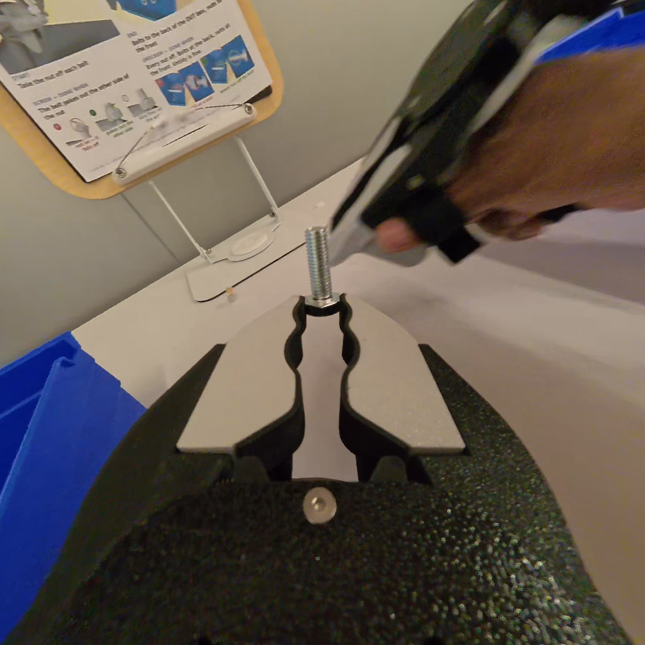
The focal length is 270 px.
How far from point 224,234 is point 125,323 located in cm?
23.5

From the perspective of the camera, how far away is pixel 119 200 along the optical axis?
0.425 meters

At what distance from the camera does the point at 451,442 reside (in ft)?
0.215

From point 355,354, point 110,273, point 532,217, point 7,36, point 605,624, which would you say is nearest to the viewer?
point 605,624

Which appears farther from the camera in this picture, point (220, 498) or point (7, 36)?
point (7, 36)

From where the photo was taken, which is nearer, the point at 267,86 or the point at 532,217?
the point at 532,217

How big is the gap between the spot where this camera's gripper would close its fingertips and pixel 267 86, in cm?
41.1

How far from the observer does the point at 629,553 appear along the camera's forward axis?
0.348 feet

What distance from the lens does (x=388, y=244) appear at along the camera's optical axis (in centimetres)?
15.1

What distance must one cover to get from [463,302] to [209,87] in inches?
16.44

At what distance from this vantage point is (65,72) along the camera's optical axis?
0.304m

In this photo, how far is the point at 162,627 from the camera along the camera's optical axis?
3.7cm

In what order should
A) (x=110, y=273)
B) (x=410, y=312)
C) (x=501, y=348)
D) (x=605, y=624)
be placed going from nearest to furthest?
(x=605, y=624), (x=501, y=348), (x=410, y=312), (x=110, y=273)

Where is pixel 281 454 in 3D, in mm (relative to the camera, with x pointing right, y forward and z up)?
(-11, 75, -36)

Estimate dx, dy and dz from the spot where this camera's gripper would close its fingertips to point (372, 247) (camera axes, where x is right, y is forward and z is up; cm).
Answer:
(3.3, 3.2, 3.9)

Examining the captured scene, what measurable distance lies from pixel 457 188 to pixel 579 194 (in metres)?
0.050

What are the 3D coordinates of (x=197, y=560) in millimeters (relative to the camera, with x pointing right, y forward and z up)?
(-20, 43, -38)

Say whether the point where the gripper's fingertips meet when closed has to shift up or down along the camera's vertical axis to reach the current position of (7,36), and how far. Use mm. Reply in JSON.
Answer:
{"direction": "up", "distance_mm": 284}

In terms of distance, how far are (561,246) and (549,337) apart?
0.104 m

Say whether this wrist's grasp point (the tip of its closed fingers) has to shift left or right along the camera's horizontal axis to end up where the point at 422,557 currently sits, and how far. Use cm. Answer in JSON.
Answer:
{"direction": "right", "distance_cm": 1.6}

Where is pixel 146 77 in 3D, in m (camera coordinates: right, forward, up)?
(-0.216, 0.332, 0.301)

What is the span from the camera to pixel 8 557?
0.284 feet

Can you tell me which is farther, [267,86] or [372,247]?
[267,86]

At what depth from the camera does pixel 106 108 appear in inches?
12.86

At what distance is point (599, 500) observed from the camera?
0.119 meters

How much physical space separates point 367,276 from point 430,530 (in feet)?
0.841
